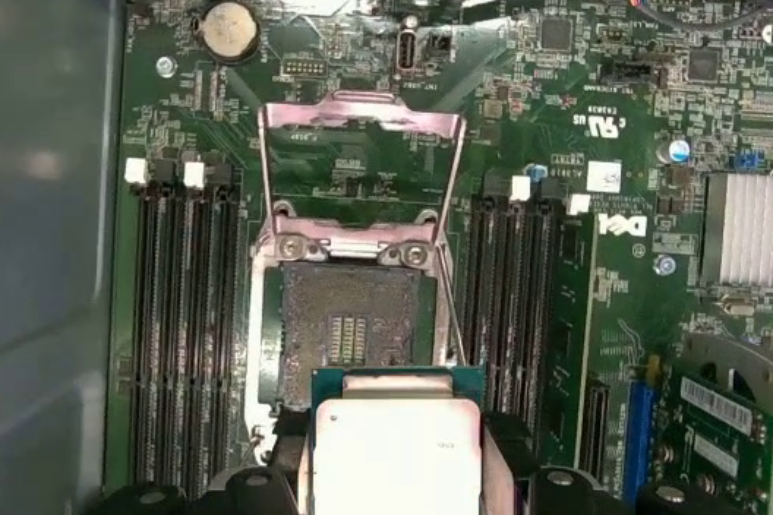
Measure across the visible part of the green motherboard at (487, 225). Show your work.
Real size ≈ 22.6 cm
Edges: (117, 223), (703, 227)
Size in the image = sqrt((703 - 117)^2 + (227 - 223)^2) = 586 px
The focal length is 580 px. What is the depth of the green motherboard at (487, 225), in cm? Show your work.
Depth = focal length * real size / size in the image = 580 * 22.6 / 586 = 22.4 cm
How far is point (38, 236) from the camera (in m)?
0.17
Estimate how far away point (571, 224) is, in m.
0.21
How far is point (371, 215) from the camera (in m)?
0.22
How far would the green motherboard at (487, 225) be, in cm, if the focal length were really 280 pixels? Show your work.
Depth = focal length * real size / size in the image = 280 * 22.6 / 586 = 10.8 cm
